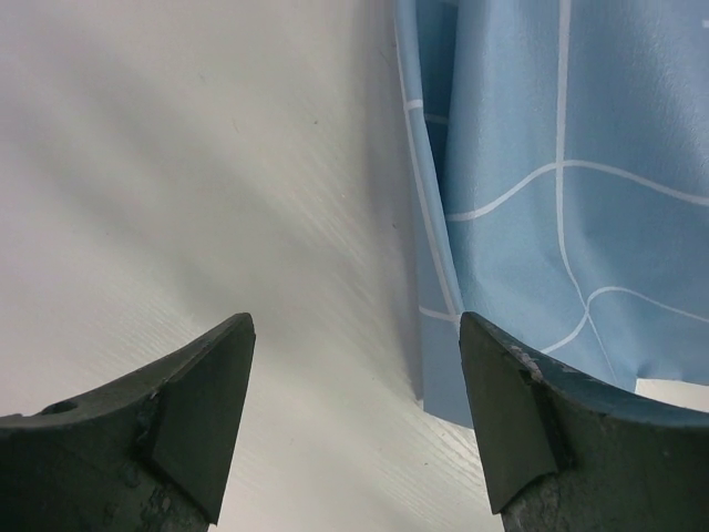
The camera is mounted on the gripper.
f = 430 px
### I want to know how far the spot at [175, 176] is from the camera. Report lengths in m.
approximately 0.171 meters

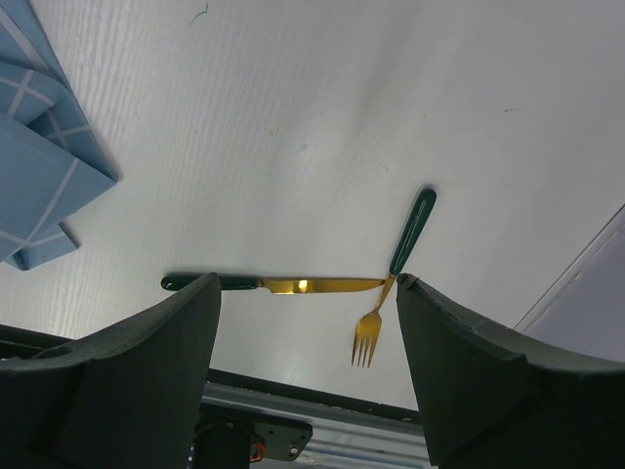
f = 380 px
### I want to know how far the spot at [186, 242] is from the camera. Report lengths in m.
approximately 0.312 meters

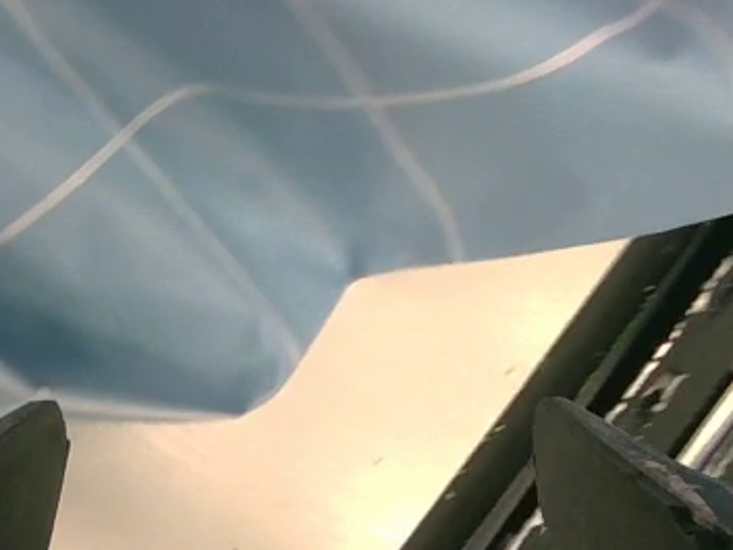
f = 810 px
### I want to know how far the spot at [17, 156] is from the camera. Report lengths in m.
approximately 0.185 meters

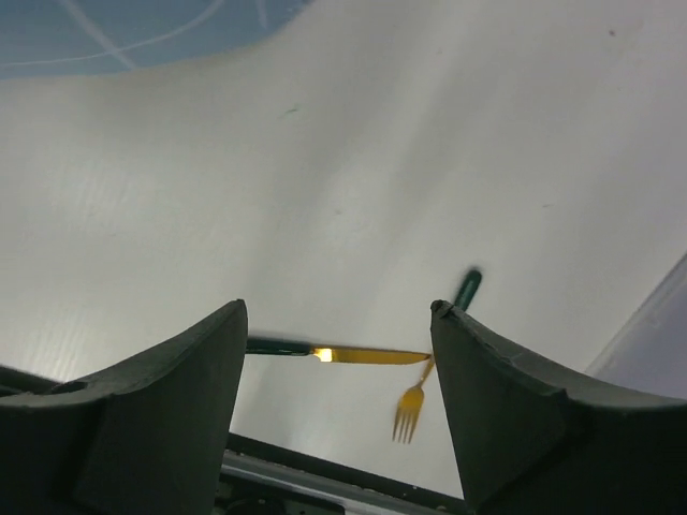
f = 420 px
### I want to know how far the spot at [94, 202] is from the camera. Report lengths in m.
approximately 0.316 meters

